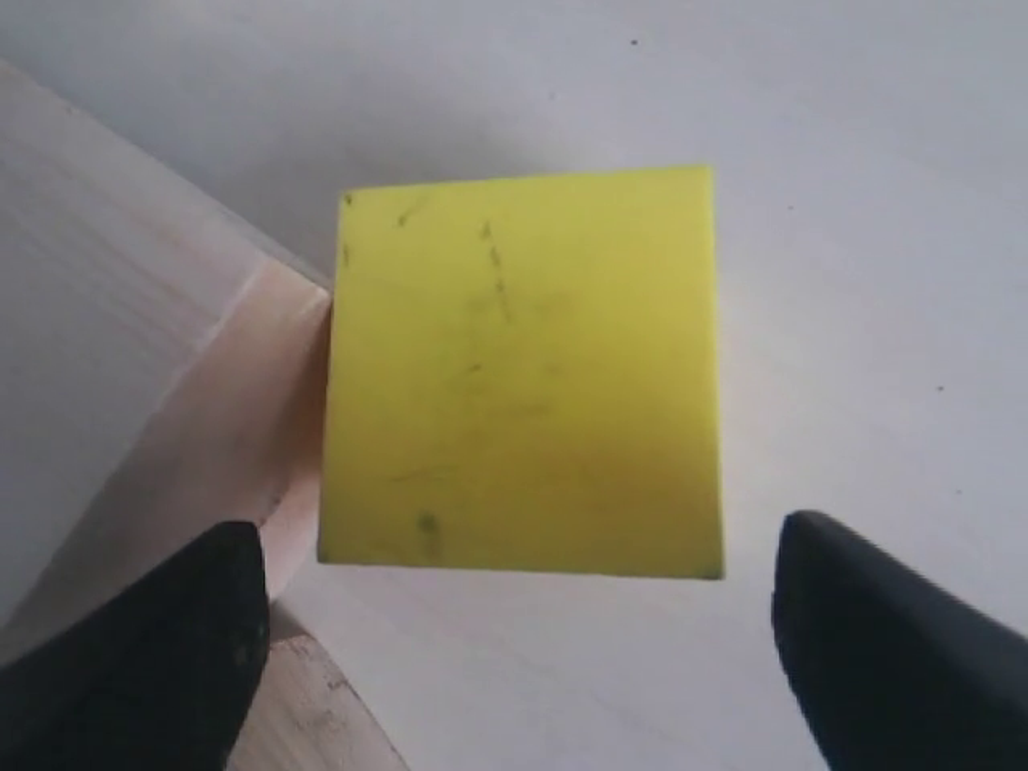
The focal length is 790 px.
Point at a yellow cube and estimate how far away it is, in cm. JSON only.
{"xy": [522, 370], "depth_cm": 11.7}
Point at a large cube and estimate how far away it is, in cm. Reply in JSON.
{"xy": [113, 322], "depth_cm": 11.4}
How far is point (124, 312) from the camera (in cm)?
11.4
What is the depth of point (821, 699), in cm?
9.4
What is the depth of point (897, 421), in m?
0.16
